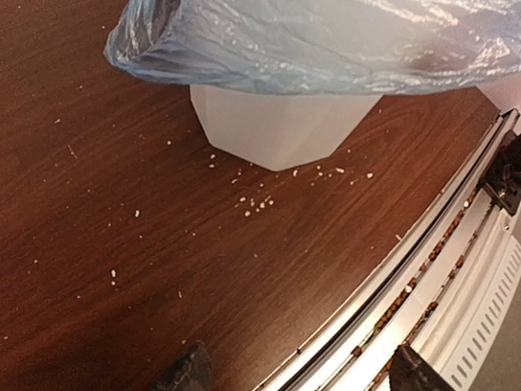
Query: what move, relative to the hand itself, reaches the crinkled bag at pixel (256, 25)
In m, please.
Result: Go 0.020 m to the left, 0.103 m up and 0.082 m forward.
